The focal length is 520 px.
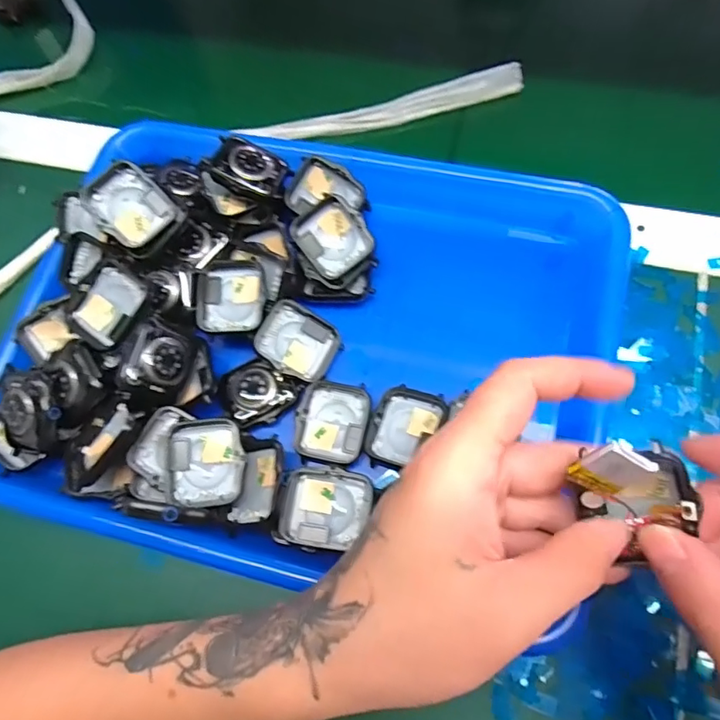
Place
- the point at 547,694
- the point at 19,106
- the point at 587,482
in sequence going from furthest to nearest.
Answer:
the point at 19,106, the point at 547,694, the point at 587,482

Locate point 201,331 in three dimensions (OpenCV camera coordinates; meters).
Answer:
(-0.089, -0.016, 0.290)

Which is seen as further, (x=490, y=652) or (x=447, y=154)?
(x=447, y=154)

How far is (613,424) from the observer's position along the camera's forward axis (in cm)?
27.7

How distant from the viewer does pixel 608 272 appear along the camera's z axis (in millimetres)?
285

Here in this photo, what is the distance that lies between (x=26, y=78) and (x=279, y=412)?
1.106 ft

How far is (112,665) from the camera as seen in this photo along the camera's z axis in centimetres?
19.1

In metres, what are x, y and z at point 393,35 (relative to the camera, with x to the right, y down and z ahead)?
(0.161, -1.568, 2.520)

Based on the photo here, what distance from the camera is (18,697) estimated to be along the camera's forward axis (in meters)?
0.202

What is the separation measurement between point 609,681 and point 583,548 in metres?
0.120

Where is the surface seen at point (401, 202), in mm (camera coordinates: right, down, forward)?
(25, -97, 320)

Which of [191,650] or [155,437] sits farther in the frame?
[155,437]

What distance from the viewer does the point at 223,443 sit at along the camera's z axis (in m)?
0.265

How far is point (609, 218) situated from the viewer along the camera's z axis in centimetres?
29.0

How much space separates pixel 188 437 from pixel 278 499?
0.057m

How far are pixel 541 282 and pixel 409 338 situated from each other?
0.270 ft

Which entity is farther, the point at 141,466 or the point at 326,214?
the point at 326,214

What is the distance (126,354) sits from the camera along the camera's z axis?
0.861ft

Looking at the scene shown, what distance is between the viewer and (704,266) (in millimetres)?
306

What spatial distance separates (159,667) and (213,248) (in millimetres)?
216

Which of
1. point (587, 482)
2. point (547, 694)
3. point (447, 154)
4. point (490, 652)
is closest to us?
point (490, 652)

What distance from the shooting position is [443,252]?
31.7 cm

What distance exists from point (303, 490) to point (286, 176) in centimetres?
18.9
